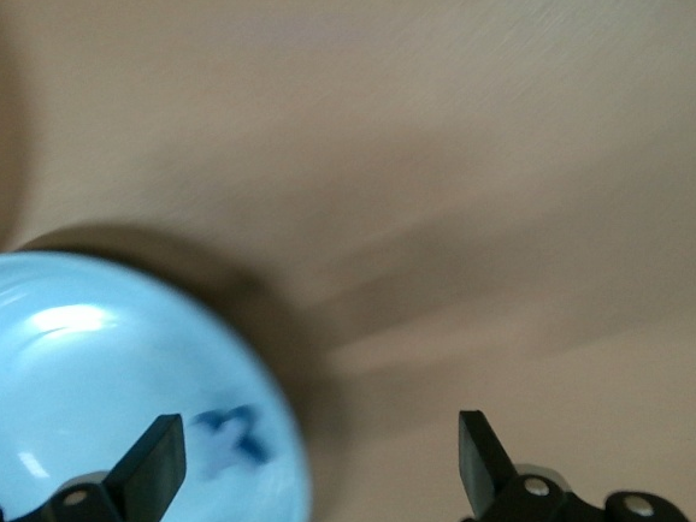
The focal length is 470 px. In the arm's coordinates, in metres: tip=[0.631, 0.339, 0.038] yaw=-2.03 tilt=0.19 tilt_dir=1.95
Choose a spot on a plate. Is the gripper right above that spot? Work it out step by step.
Plate: pixel (87, 381)
Where the gripper would land: (340, 364)
Error right in the image ~ -0.115 m
Error up in the image ~ -0.011 m
Image right, in the arm's axes = (cos(yaw), sin(yaw)) = (cos(-2.03), sin(-2.03)) = (-0.443, -0.896)
Image up, in the arm's axes = (-sin(yaw), cos(yaw)) = (0.896, -0.443)
Move = error right * image right + error up * image up = -0.115 * (-0.443, -0.896) + (-0.011) * (0.896, -0.443) = (0.041, 0.108) m
Target = tip + move = (0.631, 0.339) + (0.041, 0.108) = (0.672, 0.447) m
Distance to move = sqrt(0.041**2 + 0.108**2) = 0.116 m
Lined up (within 0.02 m)? 0.116 >= 0.02, so no
